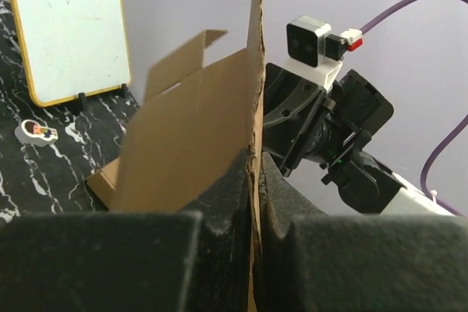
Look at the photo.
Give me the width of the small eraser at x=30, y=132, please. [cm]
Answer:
3.0 centimeters.
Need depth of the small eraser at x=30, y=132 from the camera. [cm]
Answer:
43.5 centimeters.
